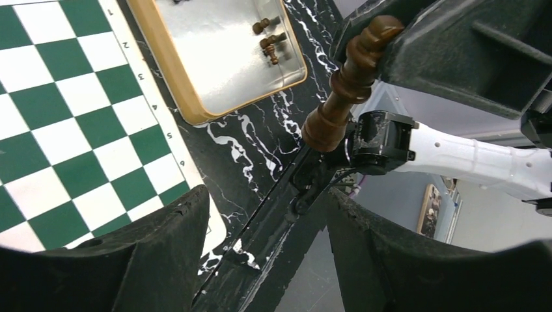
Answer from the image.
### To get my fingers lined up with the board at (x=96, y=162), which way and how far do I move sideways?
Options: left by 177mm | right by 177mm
left by 177mm

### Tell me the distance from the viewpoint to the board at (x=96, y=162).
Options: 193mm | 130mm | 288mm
288mm

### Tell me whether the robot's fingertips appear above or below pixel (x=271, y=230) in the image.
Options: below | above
above

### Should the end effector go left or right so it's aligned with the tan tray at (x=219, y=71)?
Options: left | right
left

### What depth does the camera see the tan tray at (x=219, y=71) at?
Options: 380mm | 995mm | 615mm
380mm

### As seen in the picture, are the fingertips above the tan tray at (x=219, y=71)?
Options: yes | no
no

